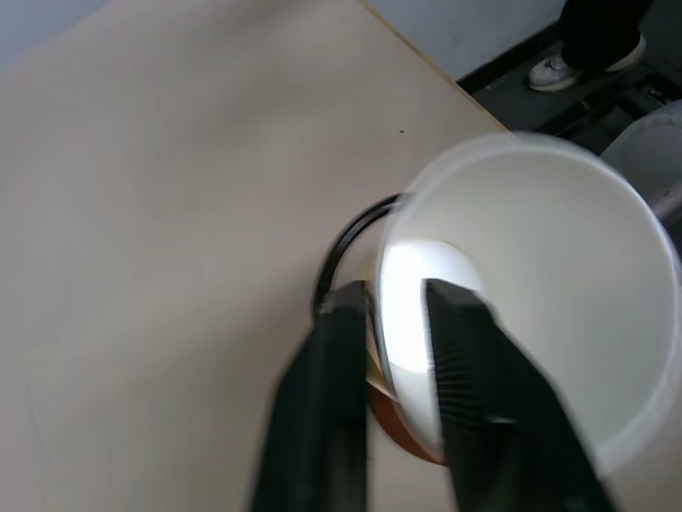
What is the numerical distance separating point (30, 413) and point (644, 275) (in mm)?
365

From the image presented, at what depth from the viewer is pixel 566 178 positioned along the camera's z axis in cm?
10.5

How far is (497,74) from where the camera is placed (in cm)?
116.1

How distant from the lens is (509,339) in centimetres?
7.5

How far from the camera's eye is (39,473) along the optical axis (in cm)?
28.7

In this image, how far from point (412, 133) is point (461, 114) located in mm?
37

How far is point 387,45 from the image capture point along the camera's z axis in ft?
1.176

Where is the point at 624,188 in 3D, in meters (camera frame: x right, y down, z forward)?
(0.070, -0.017, 0.107)

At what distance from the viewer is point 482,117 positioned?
0.310 metres

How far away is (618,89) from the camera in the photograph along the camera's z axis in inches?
40.86

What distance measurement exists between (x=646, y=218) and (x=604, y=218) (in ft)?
0.044

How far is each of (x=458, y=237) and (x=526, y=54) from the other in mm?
1218

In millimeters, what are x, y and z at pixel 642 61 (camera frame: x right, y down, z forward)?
(720, -467, 1041)

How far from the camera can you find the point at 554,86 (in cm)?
106.9

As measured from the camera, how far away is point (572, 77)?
1054 mm

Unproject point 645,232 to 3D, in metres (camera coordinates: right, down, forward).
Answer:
(0.077, -0.006, 0.110)
